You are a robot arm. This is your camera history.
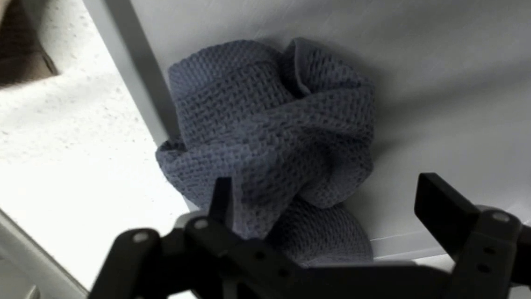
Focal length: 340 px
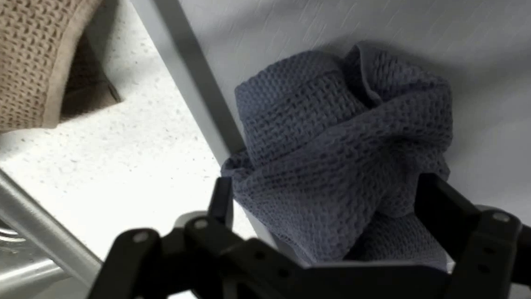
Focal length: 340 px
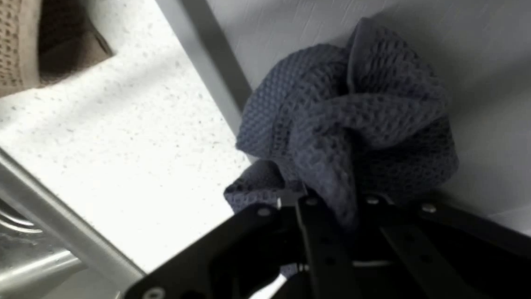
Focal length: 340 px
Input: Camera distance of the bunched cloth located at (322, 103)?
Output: 130 mm
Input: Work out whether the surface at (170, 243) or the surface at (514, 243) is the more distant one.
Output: the surface at (170, 243)
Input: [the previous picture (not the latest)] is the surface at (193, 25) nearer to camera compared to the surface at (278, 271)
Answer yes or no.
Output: no
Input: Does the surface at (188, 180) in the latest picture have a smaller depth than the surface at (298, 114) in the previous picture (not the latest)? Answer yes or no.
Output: no
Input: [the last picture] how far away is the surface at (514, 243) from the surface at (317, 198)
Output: 61 mm
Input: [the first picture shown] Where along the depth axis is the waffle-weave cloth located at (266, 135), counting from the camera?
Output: 170 mm
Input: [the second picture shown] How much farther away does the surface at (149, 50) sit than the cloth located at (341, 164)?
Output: 46 mm
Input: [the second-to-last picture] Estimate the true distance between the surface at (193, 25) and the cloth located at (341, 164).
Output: 116 mm
